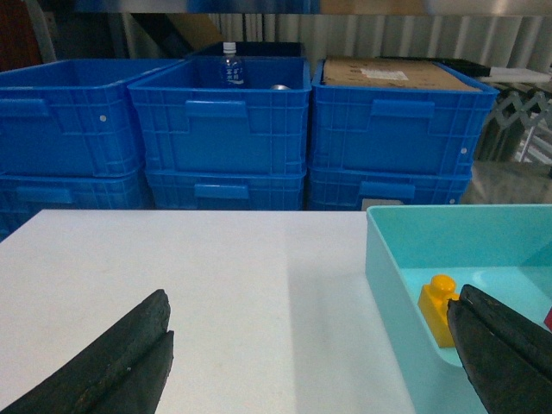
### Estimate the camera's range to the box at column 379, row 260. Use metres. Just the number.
0.405

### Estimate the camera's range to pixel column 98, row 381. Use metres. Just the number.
0.068

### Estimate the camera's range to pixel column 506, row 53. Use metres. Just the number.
1.901

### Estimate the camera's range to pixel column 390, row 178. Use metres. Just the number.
0.679

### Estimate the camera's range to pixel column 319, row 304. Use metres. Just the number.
0.443

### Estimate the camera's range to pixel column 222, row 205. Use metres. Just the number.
0.695

